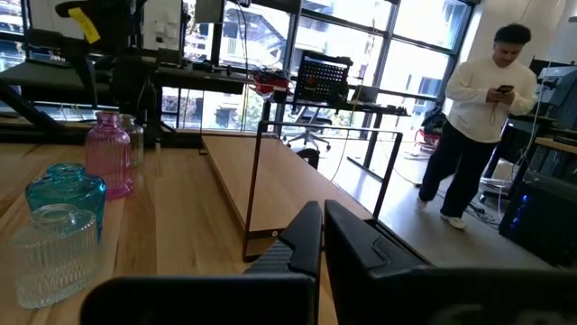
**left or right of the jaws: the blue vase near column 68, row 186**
Left

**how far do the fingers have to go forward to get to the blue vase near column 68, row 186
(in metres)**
0.183 m

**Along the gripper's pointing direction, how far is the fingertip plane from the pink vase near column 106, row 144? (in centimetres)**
29.3 cm

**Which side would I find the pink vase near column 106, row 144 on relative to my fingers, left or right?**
Left

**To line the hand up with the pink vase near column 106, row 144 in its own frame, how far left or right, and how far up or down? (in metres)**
Left by 0.273 m, then down by 0.063 m

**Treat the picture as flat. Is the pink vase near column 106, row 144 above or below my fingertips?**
Above

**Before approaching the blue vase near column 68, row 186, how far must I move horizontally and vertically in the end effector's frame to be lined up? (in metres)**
Left by 0.250 m, then down by 0.076 m

